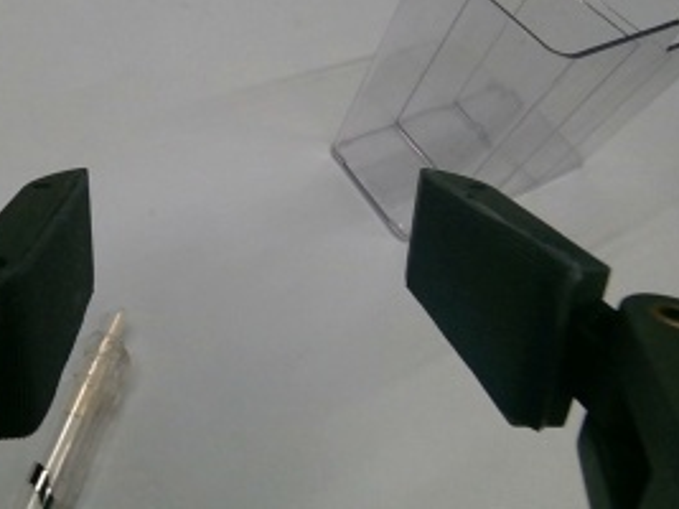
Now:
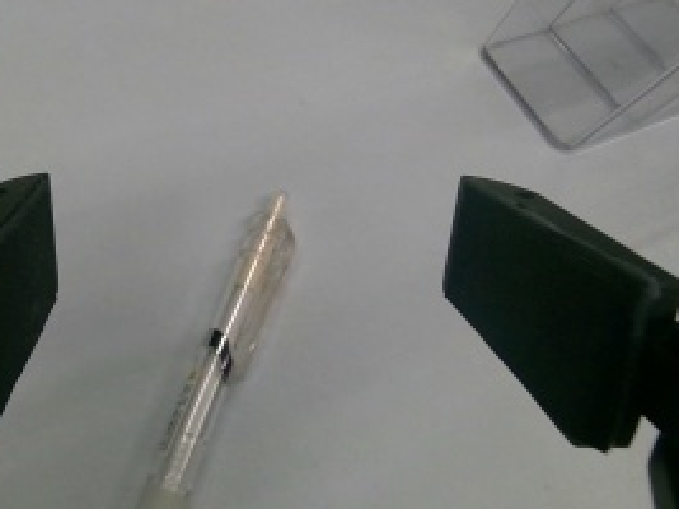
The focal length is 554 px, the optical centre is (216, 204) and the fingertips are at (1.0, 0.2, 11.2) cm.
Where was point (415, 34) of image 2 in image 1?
[268, 136]
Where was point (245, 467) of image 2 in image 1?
out of view
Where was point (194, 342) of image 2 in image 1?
[23, 474]
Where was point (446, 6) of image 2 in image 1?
[300, 106]
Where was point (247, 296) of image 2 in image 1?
[75, 424]
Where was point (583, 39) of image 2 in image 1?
[428, 131]
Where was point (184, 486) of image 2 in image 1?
out of view
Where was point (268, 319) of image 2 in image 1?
[102, 443]
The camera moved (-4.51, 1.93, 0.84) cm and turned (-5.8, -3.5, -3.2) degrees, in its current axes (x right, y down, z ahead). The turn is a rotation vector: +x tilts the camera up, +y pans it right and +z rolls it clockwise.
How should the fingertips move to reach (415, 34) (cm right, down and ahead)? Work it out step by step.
Same point in image 1: (268, 136)
Lens distortion: small
Corrected for the turn = (268, 136) rotated by (5.8, 3.5, 3.2) degrees = (309, 81)
Shift in x = 309 - 415 = -106 px
Pixels from centre = 309 - 216 = 93 px
Depth = (focal length * move right - pixels from centre * move ahead) / shift = (554 * (-4.51) - 93 * 0.84) / (-106) = (-2498.54 - 78.12) / (-106) = -2576.66 / (-106) = 24.3 cm
Right of the camera = (x - centre x) * depth / focal length = (415 - 216) * 24.3 / 554 = 8.7 cm
Down from the camera = (y - centre y) * depth / focal length = (34 - 204) * 24.3 / 554 = -7.5 cm
Offset = (right, down, depth) - fingertips = (8.7, -7.5, 24.3) - (1.0, 0.2, 11.2) = (7.7, -7.7, 13.1) cm
Would the fingertips close on that exact spot? no
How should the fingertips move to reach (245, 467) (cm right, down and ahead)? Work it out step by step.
Same point in image 1: out of view, so can't triangulate
Depth by eye ≈ 15.0 cm
Right of the camera = (x - centre x) * depth / focal length = (245 - 216) * 15.0 / 554 = 0.8 cm
Down from the camera = (y - centre y) * depth / focal length = (467 - 204) * 15.0 / 554 = 7.1 cm
Offset = (right, down, depth) - fingertips = (0.8, 7.1, 15.0) - (1.0, 0.2, 11.2) = (-0.2, 6.9, 3.8) cm
Would the fingertips close on that exact spot? no
